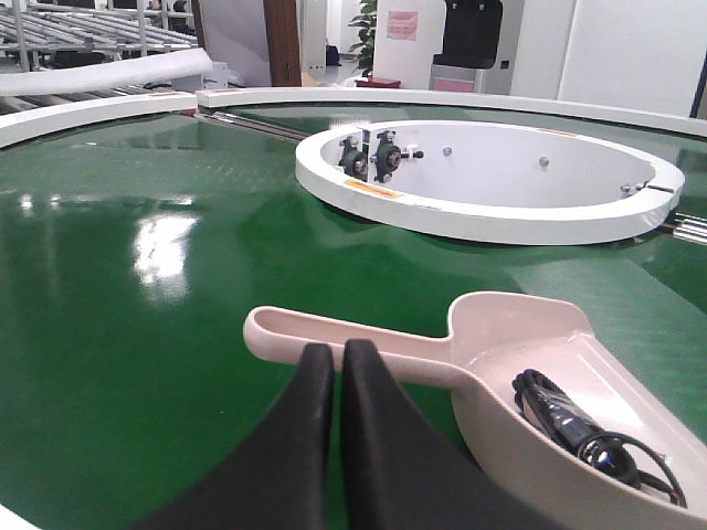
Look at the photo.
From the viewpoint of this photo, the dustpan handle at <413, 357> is 292 mm away.
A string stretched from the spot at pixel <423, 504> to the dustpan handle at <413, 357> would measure 227 mm.
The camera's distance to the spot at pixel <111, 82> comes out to 1637 mm.
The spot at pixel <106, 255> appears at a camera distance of 562 mm.
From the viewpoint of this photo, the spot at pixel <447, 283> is 540 mm away.
